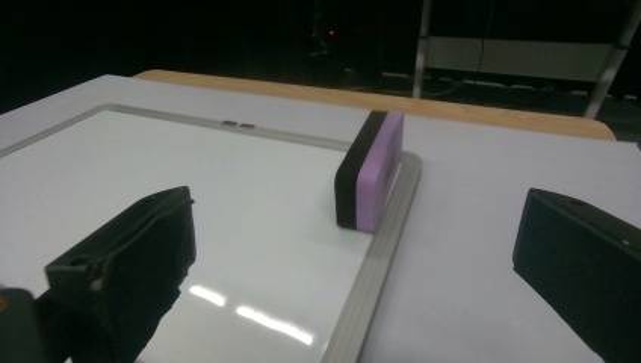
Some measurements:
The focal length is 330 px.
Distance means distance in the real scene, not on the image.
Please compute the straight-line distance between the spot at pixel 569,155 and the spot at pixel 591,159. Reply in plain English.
The distance of the spot at pixel 569,155 from the spot at pixel 591,159 is about 0.7 inches.
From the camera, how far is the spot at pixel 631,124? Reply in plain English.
The spot at pixel 631,124 lies at roughly 63.1 inches from the camera.
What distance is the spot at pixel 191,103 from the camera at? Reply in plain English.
From where the picture was taken, the spot at pixel 191,103 is about 18.9 inches away.
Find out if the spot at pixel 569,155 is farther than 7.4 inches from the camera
Yes.
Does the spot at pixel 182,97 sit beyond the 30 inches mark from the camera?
No.
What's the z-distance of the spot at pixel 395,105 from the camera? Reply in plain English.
The spot at pixel 395,105 is at a depth of 18.9 inches.
